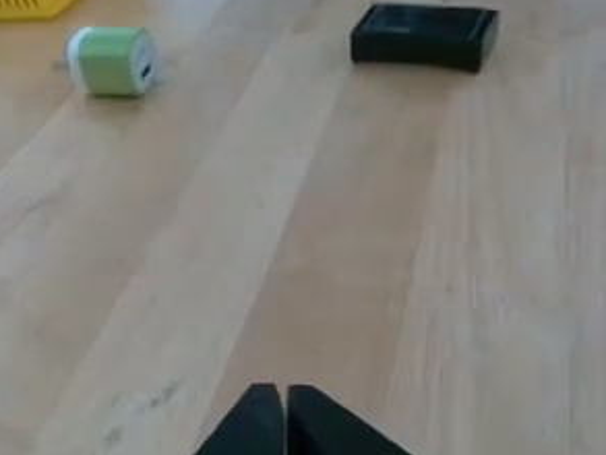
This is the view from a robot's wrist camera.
**Question:** How much distance lies between point (317, 104) and point (131, 5), point to point? I need it in centimeters. Digits only.
**Answer:** 19.2

**Question:** which is nearer, point (13, 65) or point (336, 201)
**Answer:** point (336, 201)

**Question:** Of point (38, 383) and point (131, 5), which one is farther from the camera?
**Answer:** point (131, 5)

**Question:** please estimate depth for point (493, 280)
I need it in centimeters. Digits only.
**Answer:** 21.8

**Question:** Which is the closer of the two, point (317, 104) or point (23, 278)?
**Answer:** point (23, 278)

**Question:** What's the 3D distance point (23, 278) to point (336, 201)? I need it in centimeters. Digits only.
**Answer:** 11.9

**Question:** If I drew a straight line from point (493, 280) to point (13, 65), how long would it be? I need it in centimeters. Digits only.
**Answer:** 30.4

